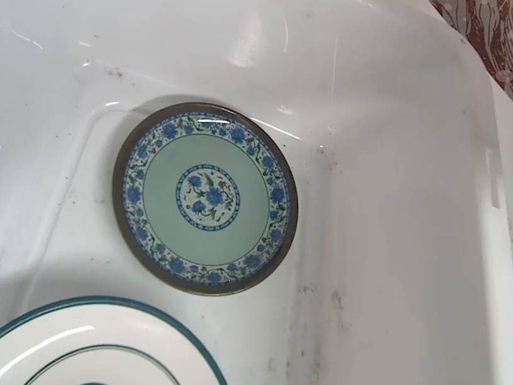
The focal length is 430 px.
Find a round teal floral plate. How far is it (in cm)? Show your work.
Pixel: (205, 185)
Edges: (180, 104), (230, 292)
Size in pixels = sqrt((230 - 180)^2 + (292 - 104)^2) = 195 px
Real size ≈ 15.0 cm
Depth = focal length * real size / size in pixels = 430 * 15.0 / 195 = 33.1 cm
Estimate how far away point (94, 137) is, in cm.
34.2
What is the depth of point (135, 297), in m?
0.308
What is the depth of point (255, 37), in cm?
31.9
